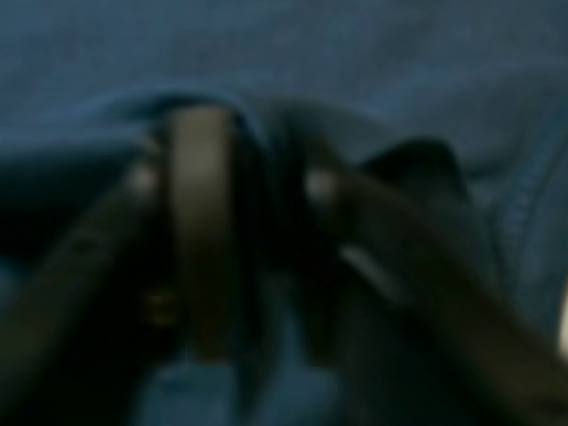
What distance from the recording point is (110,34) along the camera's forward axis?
192 mm

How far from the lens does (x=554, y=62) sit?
0.729ft

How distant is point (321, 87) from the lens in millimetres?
197

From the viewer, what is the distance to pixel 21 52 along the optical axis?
18.7cm

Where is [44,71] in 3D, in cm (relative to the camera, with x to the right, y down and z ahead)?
(-7.6, -4.5, 18.7)

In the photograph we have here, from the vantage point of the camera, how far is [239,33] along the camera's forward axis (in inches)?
7.80

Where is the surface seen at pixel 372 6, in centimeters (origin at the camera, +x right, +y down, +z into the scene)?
(3.0, -7.1, 20.8)

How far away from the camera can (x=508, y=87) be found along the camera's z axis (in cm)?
21.7

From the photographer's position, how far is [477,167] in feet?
0.69

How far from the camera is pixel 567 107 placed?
21.9 cm

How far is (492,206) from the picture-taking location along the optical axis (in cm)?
20.9

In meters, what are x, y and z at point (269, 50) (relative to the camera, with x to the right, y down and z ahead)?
(-0.005, -0.054, 0.198)
